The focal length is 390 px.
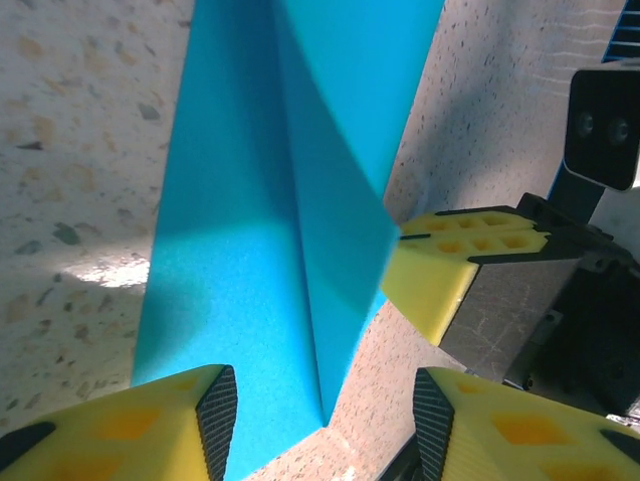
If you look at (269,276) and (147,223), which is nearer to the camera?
(147,223)

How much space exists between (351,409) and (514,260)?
0.13m

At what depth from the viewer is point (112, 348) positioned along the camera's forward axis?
0.276 feet

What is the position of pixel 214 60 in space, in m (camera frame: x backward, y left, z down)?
(-0.079, 0.021, -0.036)

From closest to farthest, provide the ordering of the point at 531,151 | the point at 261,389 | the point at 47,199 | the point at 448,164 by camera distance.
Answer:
the point at 47,199 → the point at 261,389 → the point at 448,164 → the point at 531,151

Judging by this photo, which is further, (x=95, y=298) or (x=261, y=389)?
(x=261, y=389)

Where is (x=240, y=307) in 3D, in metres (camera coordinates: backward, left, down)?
(-0.112, 0.023, 0.019)

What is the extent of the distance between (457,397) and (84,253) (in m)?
0.07

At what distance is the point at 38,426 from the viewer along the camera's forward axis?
0.06 m

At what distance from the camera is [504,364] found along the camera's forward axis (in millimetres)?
145

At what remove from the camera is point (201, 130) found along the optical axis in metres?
0.08

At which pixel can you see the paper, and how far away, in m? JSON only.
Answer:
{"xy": [268, 199], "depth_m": 0.105}

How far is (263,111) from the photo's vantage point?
0.305 feet

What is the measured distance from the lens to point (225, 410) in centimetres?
8.6

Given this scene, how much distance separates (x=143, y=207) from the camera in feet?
0.26

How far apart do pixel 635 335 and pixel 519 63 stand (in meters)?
0.17

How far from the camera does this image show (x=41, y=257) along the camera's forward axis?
67mm

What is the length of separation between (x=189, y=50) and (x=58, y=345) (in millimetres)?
62
